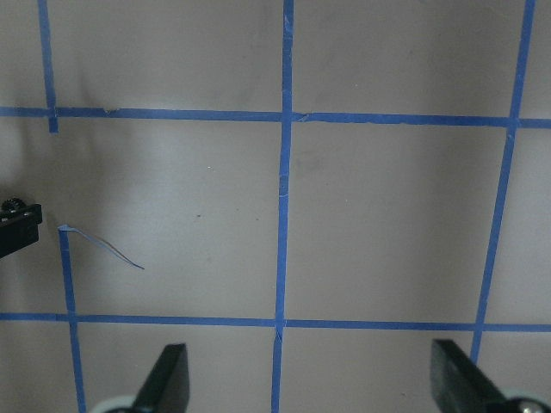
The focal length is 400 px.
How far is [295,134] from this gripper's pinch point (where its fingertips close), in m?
0.297

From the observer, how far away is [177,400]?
0.427ft

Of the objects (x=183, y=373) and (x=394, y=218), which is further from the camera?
(x=394, y=218)

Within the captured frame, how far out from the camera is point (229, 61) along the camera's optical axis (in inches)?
16.04

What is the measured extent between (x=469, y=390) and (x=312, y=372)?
0.408m

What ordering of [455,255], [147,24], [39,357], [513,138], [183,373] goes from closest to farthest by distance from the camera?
[183,373]
[147,24]
[513,138]
[455,255]
[39,357]

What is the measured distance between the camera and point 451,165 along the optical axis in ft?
1.420

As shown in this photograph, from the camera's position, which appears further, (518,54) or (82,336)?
(82,336)

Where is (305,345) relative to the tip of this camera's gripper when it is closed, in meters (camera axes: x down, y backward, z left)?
(0.111, -0.325, -0.022)

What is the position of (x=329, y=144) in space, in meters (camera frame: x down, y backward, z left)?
(-0.067, -0.428, -0.055)

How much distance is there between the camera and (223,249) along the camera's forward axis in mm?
456

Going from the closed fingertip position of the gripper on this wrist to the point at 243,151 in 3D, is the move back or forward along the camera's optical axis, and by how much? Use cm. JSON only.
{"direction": "forward", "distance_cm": 26.9}

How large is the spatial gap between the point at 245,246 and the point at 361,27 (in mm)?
261

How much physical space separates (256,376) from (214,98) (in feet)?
1.099

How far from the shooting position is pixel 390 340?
1.586 feet

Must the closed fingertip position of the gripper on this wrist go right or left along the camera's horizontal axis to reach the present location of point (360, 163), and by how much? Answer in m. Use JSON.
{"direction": "right", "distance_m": 0.078}

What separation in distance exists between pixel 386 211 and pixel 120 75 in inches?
12.48

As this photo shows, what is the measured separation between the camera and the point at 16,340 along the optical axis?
484mm

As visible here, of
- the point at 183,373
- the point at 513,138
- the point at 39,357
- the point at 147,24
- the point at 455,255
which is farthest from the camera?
the point at 39,357

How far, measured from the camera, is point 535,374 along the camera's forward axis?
0.495 meters

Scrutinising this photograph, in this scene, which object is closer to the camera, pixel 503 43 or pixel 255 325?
pixel 503 43

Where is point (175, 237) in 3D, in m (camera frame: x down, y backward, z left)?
(0.035, -0.453, 0.115)

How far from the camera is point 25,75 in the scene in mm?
411

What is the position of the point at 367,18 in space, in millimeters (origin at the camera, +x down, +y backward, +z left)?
(-187, -398, -89)

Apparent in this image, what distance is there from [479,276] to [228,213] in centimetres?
29.9

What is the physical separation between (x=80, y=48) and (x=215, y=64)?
0.451 ft

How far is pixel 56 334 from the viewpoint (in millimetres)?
482
